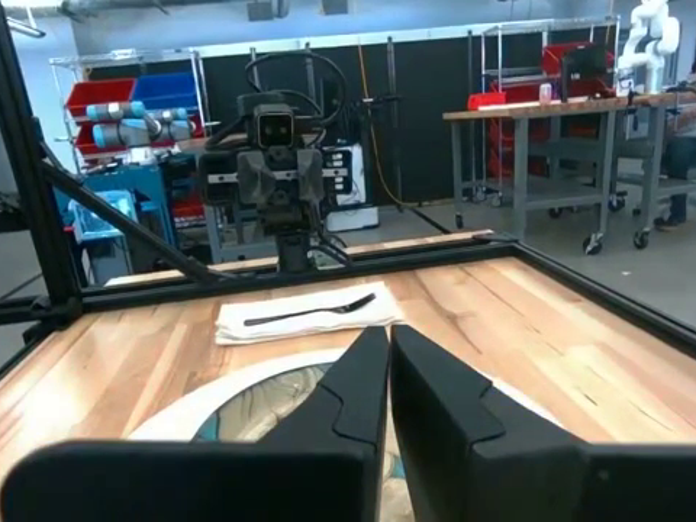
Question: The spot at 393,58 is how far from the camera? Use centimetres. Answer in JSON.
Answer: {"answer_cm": 427.1}

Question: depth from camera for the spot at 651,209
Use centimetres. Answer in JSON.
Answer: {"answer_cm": 314.3}

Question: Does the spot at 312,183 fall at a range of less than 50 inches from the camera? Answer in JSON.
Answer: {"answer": true}

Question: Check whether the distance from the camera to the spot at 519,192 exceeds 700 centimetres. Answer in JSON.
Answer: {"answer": false}

